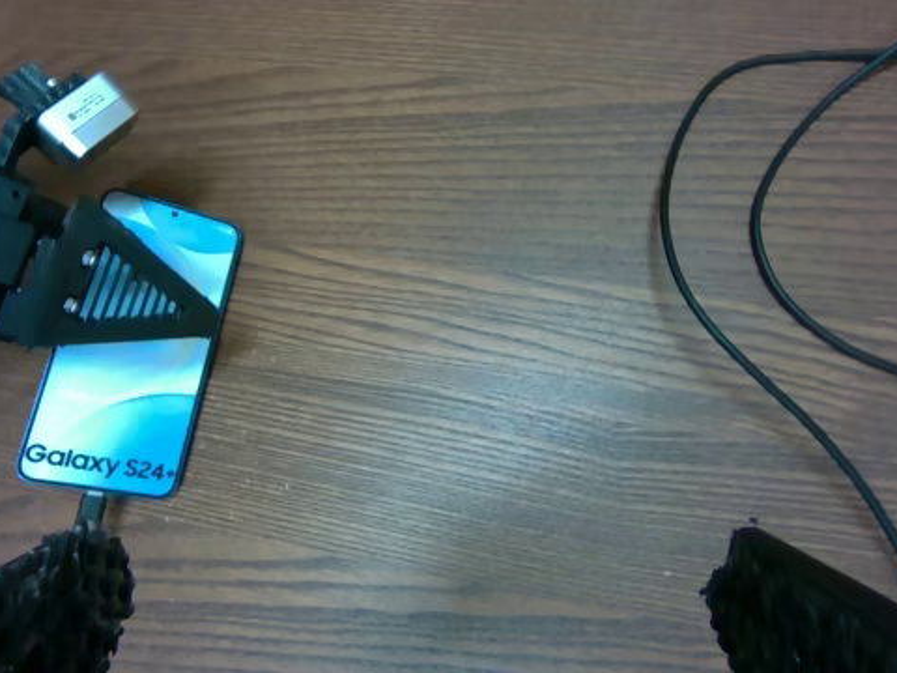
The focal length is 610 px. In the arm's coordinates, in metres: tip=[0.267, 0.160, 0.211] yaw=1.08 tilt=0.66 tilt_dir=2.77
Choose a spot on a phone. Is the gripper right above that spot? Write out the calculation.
Phone: pixel (114, 412)
Going straight down, the gripper lands at: (475, 498)
Gap right in the image ≈ -0.188 m
Gap up in the image ≈ 0.042 m
Image right, in the arm's axes = (cos(yaw), sin(yaw)) = (cos(1.08), sin(1.08)) = (0.471, 0.882)
Image up, in the arm's axes = (-sin(yaw), cos(yaw)) = (-0.882, 0.471)
Move = gap right × image right + gap up × image up = -0.188 × (0.471, 0.882) + 0.042 × (-0.882, 0.471) = (-0.126, -0.146) m
Goal = tip + move = (0.267, 0.160) + (-0.126, -0.146) = (0.141, 0.014) m
Distance to move = √((-0.126)² + (-0.146)²) = 0.193 m
Lined up (within 0.02 m)? 0.193 ≥ 0.02, so no
